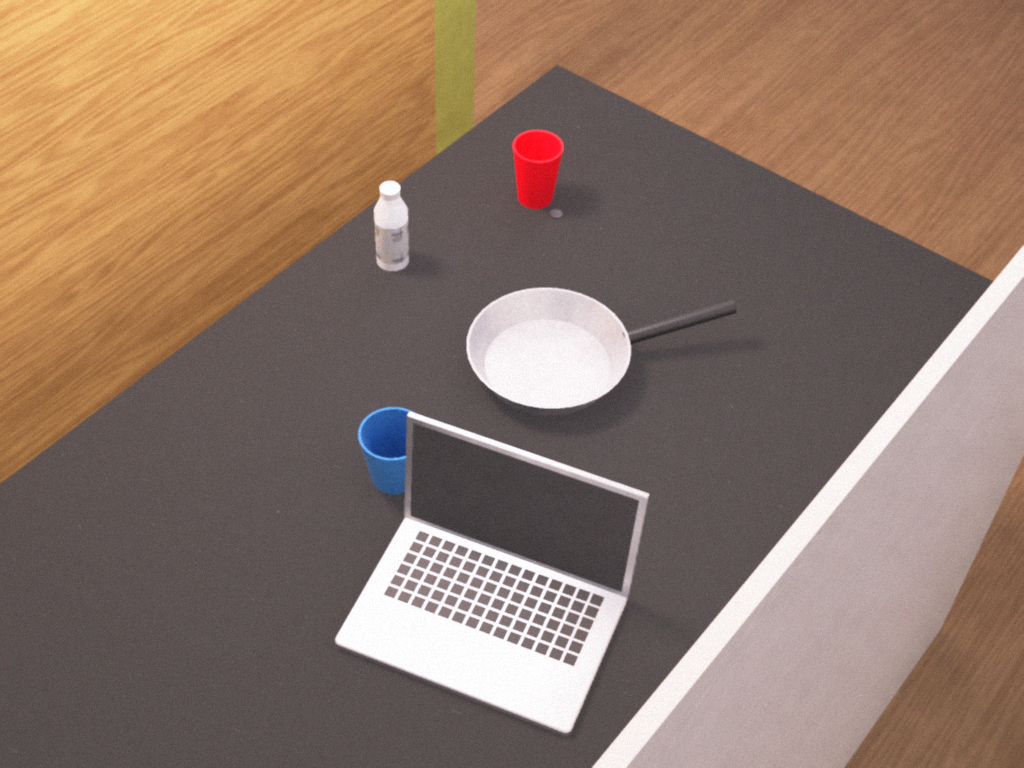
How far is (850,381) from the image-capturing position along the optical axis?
2.13m

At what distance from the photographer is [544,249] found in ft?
7.56

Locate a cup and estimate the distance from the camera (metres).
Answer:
[536,167], 2.287 metres

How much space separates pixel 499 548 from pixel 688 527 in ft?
0.86

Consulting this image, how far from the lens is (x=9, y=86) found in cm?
203.0

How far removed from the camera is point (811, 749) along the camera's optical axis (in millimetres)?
2094

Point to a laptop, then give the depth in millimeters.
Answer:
(499,576), 1871 millimeters

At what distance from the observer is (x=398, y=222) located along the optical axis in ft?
7.17

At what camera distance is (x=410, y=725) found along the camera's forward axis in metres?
1.74

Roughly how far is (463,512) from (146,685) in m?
0.45

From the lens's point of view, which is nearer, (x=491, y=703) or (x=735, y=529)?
(x=491, y=703)

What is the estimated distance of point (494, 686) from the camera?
5.790 ft

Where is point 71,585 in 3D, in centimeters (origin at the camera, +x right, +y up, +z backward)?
(-56.9, -26.0, -185.6)

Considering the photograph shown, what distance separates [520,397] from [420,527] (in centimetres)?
27.6

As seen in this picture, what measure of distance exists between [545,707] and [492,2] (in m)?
2.99

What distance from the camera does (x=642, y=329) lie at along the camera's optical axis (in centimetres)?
212.4

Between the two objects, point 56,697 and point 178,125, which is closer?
point 56,697

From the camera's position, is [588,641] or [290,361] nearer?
[588,641]

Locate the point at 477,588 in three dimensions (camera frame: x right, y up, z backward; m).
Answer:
(-0.045, -0.264, -1.857)
